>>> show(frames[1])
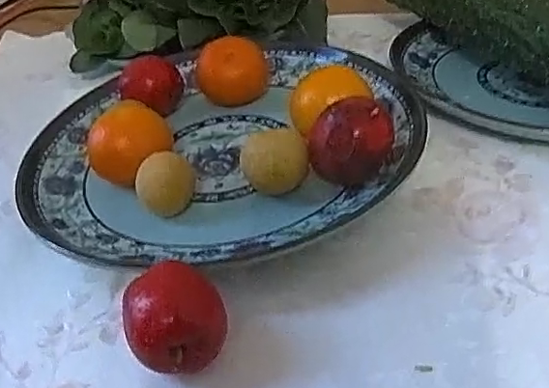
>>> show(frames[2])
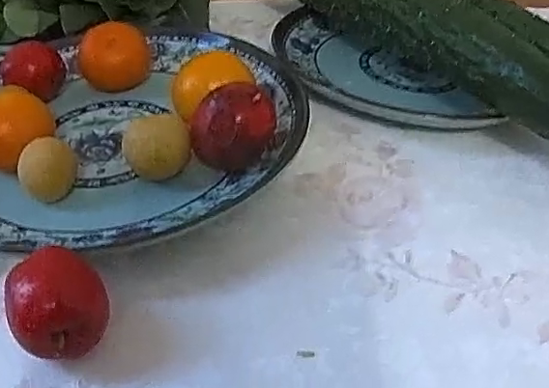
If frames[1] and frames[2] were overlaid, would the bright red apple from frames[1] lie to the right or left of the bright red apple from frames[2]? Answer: Right.
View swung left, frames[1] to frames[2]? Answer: No.
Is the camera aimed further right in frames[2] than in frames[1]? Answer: Yes.
